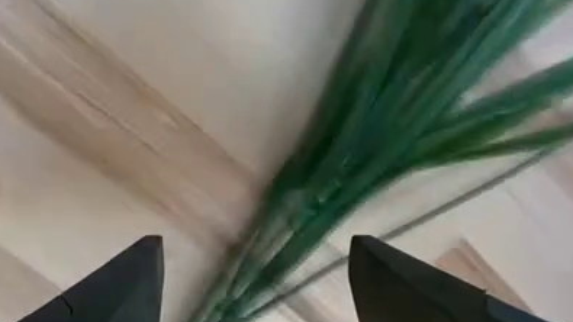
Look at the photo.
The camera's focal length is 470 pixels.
distance from the stem at 343,154 to the point at 116,270 is roughly 7.1 cm
The camera is separated from the point at 263,311 by 15.0 cm.
Measured point to point, the point at 260,242 and the point at 322,192 are 2.4 cm apart.
The camera is separated from the point at 116,270 by 8.0 cm.
The distance from the camera to the point at 457,38 is 12.8 cm.
Seen from the camera, the stem at 343,154 lies at a depth of 13.1 cm.
The camera depth at the point at 260,242 is 13.9 cm.
